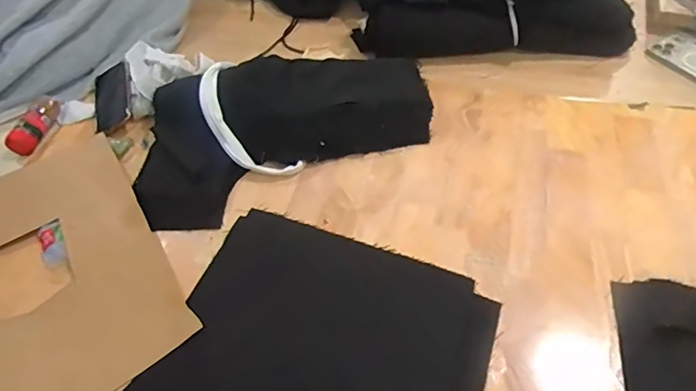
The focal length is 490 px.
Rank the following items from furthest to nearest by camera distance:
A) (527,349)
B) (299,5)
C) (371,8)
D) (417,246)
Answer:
(299,5) > (371,8) > (417,246) > (527,349)

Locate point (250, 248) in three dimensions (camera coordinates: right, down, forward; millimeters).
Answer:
(-128, 69, 638)

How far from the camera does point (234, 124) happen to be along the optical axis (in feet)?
2.38

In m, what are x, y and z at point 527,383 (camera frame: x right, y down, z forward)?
(0.189, 0.199, 0.513)

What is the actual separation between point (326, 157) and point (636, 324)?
1.463ft

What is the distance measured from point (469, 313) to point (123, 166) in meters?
0.55

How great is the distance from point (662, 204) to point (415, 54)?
468 millimetres

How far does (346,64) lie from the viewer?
0.80m

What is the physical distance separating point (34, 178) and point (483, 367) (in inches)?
26.70

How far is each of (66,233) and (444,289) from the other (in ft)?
1.67

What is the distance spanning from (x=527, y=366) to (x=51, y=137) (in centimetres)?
79.4

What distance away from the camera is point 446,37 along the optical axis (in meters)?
0.87

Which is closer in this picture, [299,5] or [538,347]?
[538,347]

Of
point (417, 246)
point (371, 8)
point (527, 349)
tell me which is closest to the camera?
point (527, 349)

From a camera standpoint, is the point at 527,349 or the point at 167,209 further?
the point at 167,209

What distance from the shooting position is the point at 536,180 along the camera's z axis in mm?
686

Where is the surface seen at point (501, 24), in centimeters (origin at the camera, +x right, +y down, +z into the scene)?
(26.7, -29.8, 84.5)

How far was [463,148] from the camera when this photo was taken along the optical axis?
0.74 meters

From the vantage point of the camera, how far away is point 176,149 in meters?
0.74

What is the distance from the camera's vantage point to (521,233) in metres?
0.63

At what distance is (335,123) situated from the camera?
72.8 cm

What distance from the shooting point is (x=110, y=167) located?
2.409ft

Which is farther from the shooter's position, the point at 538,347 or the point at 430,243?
the point at 430,243
